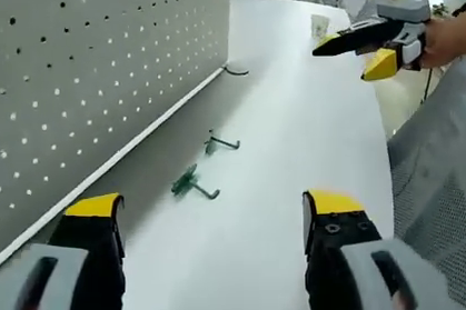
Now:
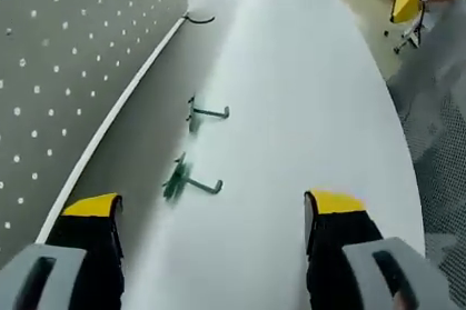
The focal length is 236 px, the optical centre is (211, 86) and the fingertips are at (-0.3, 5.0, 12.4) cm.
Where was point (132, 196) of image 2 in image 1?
[135, 202]
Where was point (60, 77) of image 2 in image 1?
[100, 101]
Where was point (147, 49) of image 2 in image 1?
[184, 89]
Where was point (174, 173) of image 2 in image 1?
[183, 175]
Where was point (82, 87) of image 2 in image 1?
[116, 111]
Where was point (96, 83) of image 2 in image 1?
[129, 112]
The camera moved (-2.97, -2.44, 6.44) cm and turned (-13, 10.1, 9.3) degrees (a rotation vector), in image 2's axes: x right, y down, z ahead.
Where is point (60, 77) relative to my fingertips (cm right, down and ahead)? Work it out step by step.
In image 1: (100, 101)
Lens distortion: too large to triangulate
Estimated depth ~ 17.0 cm
Right of the camera ~ -12.8 cm
Down from the camera ~ -0.8 cm
Offset = (right, down, depth) - fingertips = (-12.8, -0.8, 17.0) - (-0.3, 5.0, 12.4) = (-12.5, -5.8, 4.6) cm
Would the fingertips close on that exact spot? no
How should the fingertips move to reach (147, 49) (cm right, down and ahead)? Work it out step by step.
In image 1: (184, 89)
Lens distortion: too large to triangulate
Estimated depth ~ 31.8 cm
Right of the camera ~ -9.0 cm
Down from the camera ~ -5.2 cm
Offset = (right, down, depth) - fingertips = (-9.0, -5.2, 31.8) - (-0.3, 5.0, 12.4) = (-8.7, -10.2, 19.4) cm
Would the fingertips close on that exact spot? no
